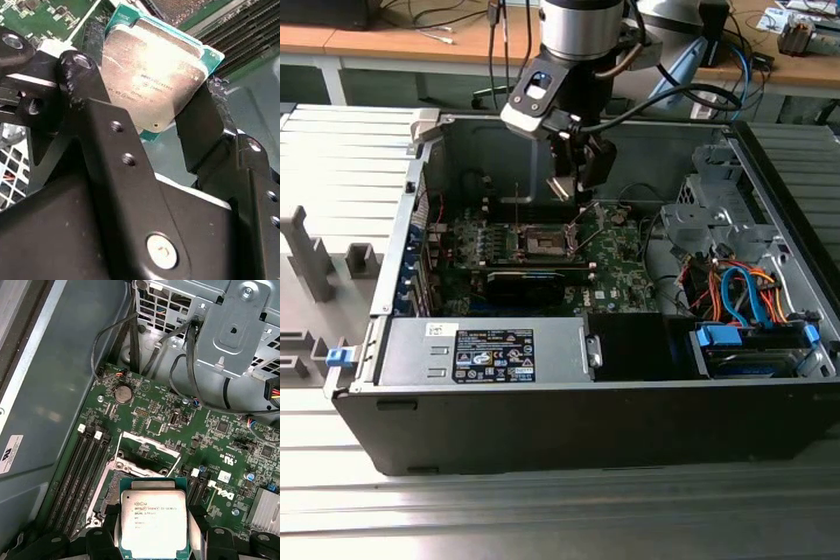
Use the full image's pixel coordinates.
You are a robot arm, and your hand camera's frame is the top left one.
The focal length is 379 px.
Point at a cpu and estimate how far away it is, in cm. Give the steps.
Position in the image: (153, 76)
Endpoints: (101, 52), (189, 99)
Size in the image = √((189 − 101)² + (99 − 52)²) = 100 px
Real size ≈ 3.9 cm
Distance = focal length × real size ÷ size in the image = 379 × 3.9 ÷ 100 = 14.8 cm
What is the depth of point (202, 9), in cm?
25.7
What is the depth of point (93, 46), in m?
0.137
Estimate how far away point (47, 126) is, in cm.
11.7
